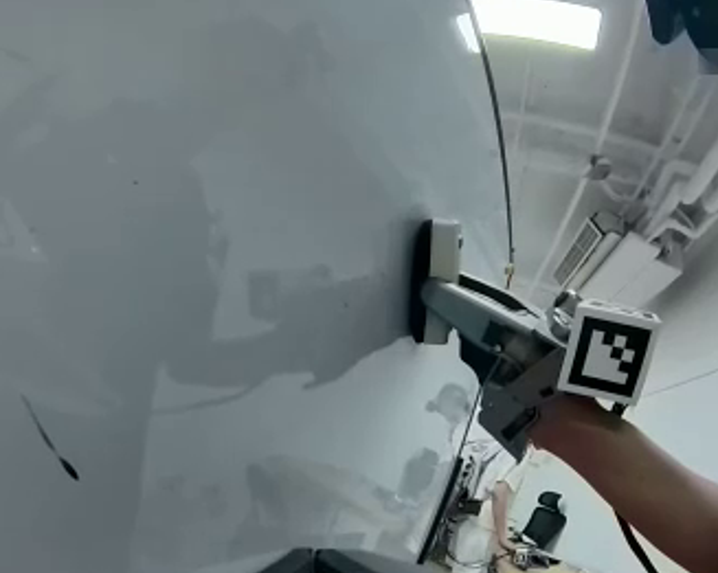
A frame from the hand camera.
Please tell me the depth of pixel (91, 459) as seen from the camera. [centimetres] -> 8.3 cm
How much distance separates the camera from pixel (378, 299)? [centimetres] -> 26.5 cm
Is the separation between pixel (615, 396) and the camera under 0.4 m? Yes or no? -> yes
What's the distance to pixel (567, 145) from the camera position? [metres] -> 2.246 m
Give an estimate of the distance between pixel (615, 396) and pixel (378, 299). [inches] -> 7.7 in
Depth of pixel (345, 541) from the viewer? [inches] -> 10.7 in
